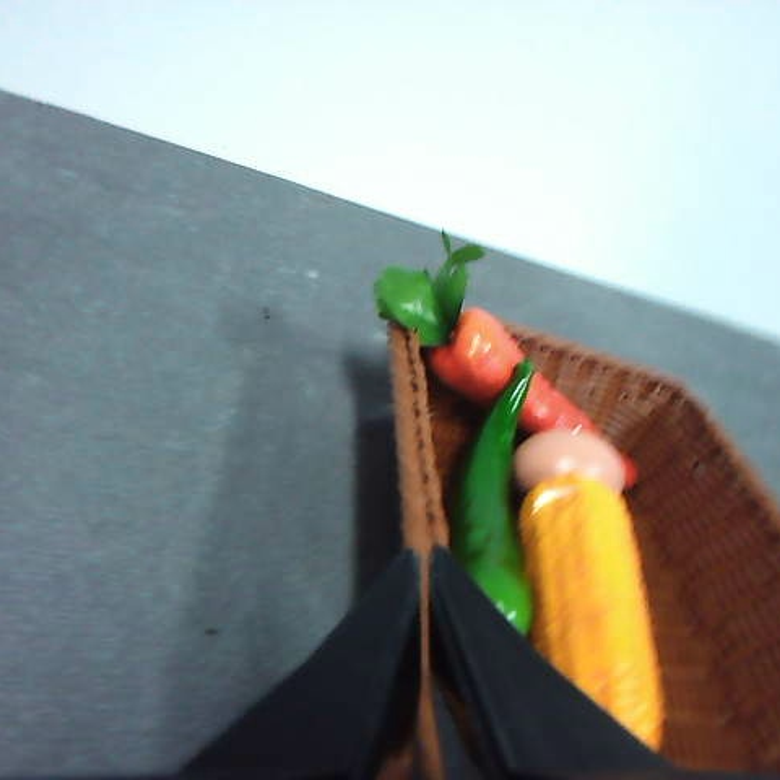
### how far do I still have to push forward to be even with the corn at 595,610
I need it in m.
The corn at 595,610: 0.114 m.

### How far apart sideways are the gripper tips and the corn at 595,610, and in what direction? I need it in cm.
6.0 cm right to line up with the corn at 595,610.

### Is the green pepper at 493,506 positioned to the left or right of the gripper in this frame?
For the green pepper at 493,506, it's right.

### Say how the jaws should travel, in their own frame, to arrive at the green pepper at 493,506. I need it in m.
Measured from the fingertips in the tool frame, the green pepper at 493,506 lies 0.028 m right, 0.083 m down and 0.169 m forward.

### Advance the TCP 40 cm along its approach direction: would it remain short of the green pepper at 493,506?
No

